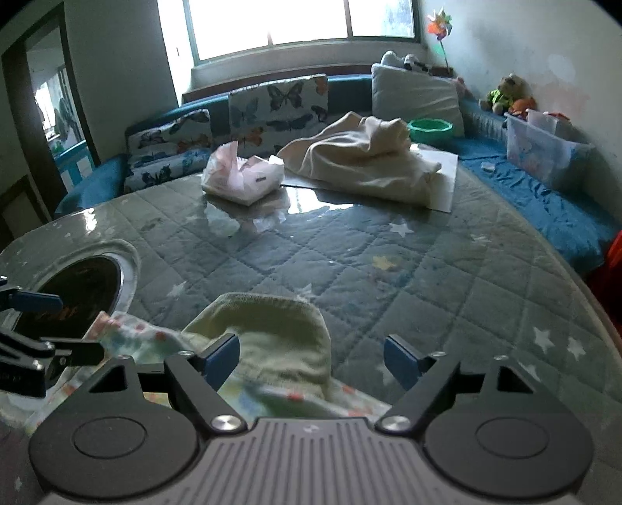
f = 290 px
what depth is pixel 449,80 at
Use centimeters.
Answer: 149.0
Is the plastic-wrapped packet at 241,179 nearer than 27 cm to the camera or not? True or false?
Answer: false
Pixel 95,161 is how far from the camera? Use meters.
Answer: 1.693
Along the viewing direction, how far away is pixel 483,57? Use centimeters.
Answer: 128.5
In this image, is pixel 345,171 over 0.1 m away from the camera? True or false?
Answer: true
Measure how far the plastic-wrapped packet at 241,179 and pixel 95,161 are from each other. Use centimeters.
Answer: 220.6
